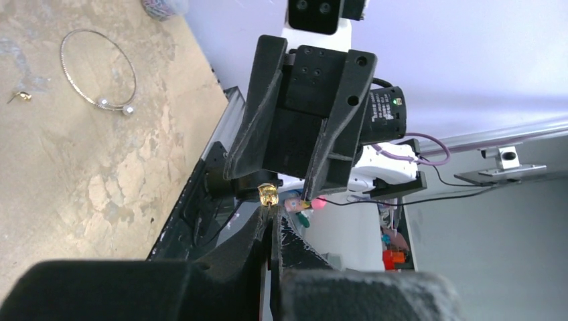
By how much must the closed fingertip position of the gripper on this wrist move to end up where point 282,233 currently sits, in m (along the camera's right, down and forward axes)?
(0.006, 0.000, -0.045)

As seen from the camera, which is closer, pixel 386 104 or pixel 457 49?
pixel 386 104

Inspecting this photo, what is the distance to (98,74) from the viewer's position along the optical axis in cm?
38.2

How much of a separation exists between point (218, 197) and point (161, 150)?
141mm

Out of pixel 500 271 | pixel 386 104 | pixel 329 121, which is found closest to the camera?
pixel 329 121

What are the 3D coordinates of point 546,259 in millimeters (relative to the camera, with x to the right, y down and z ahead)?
(2023, 752, 2230)

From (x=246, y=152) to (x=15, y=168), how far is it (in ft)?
0.881

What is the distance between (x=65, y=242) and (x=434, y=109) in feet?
2.483

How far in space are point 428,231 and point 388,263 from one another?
1.617 feet

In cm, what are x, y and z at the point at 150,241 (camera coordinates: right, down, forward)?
(-20.3, 11.5, 42.0)

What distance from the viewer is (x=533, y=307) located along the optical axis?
2.097m

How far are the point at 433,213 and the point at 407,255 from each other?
0.499m

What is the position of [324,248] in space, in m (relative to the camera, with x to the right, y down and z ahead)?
(0.329, 0.775, 2.613)

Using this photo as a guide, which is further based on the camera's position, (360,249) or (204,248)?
(360,249)

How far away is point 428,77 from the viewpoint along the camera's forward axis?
0.655 m

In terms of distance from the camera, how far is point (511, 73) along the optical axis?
623mm

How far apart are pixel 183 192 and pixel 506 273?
108.41 inches

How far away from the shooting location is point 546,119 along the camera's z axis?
0.689 metres

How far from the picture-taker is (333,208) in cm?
299.0

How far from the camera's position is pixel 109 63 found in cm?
40.3

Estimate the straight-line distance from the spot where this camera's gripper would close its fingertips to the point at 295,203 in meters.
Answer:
0.758

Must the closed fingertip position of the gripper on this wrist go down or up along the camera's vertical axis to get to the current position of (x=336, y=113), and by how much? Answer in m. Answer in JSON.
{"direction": "up", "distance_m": 0.056}

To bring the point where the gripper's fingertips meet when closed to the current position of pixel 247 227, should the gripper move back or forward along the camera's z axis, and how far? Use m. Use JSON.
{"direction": "back", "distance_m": 0.038}

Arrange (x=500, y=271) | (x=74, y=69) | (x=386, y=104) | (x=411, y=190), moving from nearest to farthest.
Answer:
(x=386, y=104)
(x=74, y=69)
(x=411, y=190)
(x=500, y=271)

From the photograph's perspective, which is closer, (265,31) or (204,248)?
(204,248)

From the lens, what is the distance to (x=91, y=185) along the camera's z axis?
0.350 meters

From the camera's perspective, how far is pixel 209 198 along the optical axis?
55.1 centimetres
